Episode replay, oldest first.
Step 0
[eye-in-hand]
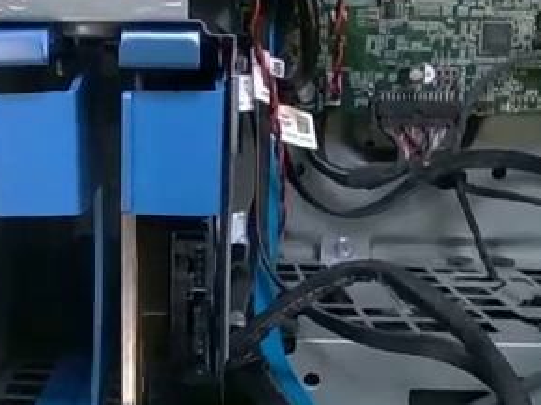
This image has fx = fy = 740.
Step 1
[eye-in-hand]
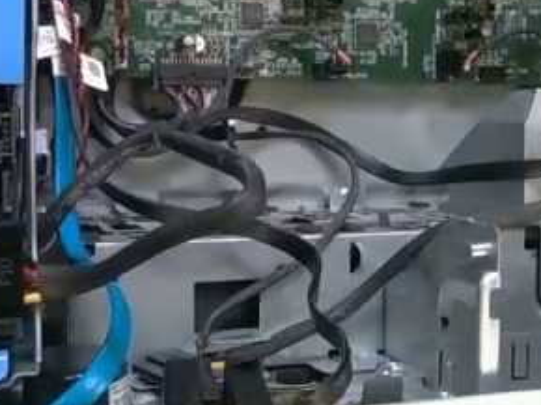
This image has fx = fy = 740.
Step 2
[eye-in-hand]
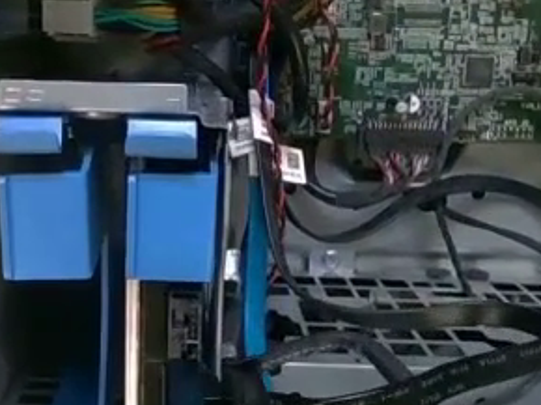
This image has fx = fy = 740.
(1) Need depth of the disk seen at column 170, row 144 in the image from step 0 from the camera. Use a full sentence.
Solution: The scene depth at the disk seen at column 170, row 144 in the image from step 0 is 15.2 centimetres.
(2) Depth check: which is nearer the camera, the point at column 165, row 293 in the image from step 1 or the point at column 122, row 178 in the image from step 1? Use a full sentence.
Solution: Between the point at column 165, row 293 in the image from step 1 and the point at column 122, row 178 in the image from step 1, the one closer to the camera is the point at column 165, row 293 in the image from step 1.
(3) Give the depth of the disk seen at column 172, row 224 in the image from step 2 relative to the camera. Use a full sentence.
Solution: In camera coordinates, the disk seen at column 172, row 224 in the image from step 2 has a depth of 17.4 centimetres.
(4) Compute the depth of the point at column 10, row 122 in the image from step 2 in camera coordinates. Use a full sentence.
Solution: In camera coordinates, the point at column 10, row 122 in the image from step 2 has a depth of 16.4 centimetres.
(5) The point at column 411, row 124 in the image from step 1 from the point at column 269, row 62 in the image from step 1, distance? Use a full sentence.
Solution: In the real scene, the point at column 411, row 124 in the image from step 1 and the point at column 269, row 62 in the image from step 1 are separated by 8.7 centimetres, point to point.
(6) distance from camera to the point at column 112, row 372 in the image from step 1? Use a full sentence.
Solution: The point at column 112, row 372 in the image from step 1 lies at roughly 18.4 centimetres from the camera.
